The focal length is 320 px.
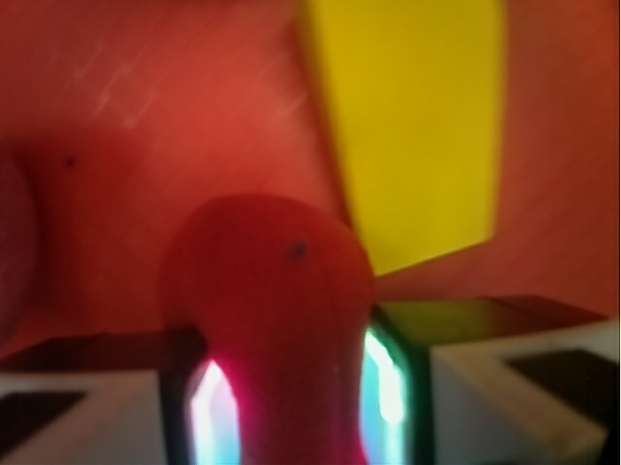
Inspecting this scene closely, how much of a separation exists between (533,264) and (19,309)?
0.442 ft

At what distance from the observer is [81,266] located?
3.02 inches

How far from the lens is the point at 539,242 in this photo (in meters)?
0.08

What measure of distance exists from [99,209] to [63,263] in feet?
0.06

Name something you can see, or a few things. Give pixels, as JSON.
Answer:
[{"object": "dark-red plush fruit", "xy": [267, 301]}]

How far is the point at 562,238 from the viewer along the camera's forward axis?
0.08 m

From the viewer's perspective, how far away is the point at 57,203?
0.07 m

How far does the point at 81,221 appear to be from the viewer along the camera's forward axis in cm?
7.5

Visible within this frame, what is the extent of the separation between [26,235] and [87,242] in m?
0.01

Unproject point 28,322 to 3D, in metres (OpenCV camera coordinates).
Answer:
(-0.070, 0.022, 0.078)

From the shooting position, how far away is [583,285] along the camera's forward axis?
0.271 feet

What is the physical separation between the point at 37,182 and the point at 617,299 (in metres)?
0.16

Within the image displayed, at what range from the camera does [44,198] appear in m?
0.07

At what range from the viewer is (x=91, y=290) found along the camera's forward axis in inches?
3.06

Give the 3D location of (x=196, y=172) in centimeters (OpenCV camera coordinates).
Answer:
(-2.3, -1.5, 7.4)
